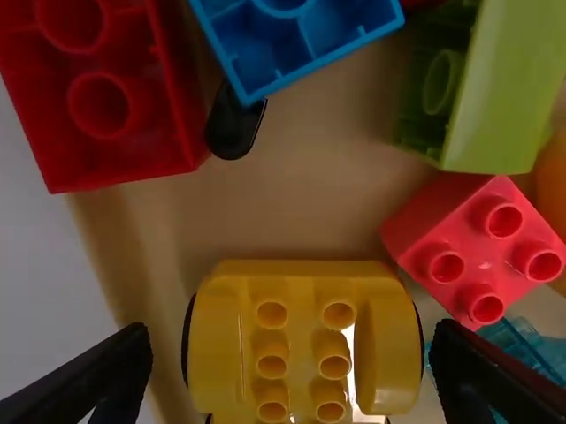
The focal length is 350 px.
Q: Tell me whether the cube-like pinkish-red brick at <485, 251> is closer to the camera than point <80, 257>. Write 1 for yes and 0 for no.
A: 1
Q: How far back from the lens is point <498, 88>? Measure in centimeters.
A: about 6.5 centimeters
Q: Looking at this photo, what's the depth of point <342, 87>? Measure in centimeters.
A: about 8.9 centimeters
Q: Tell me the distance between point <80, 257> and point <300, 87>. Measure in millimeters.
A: about 83 millimeters
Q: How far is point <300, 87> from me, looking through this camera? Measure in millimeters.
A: about 89 millimeters
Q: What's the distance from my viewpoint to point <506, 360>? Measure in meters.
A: about 0.068 meters
